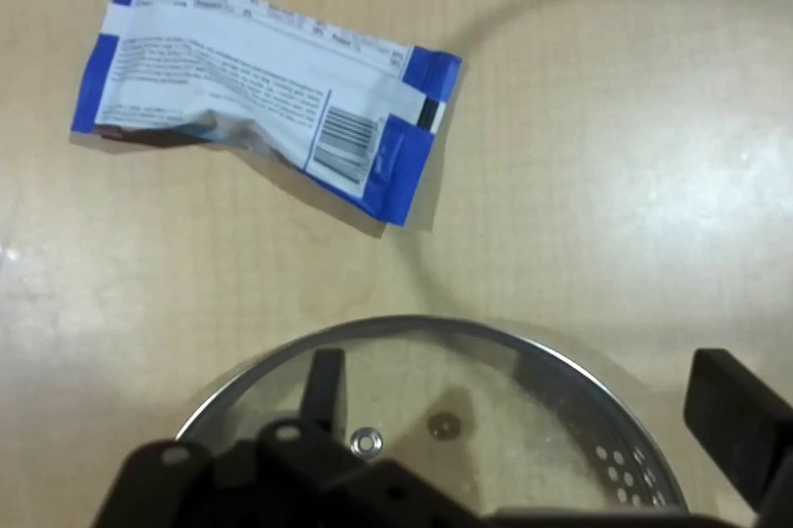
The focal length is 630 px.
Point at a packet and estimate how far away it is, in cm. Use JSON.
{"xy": [235, 72], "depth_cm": 23.6}
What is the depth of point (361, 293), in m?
0.26
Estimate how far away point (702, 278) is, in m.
0.26
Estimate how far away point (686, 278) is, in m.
0.26
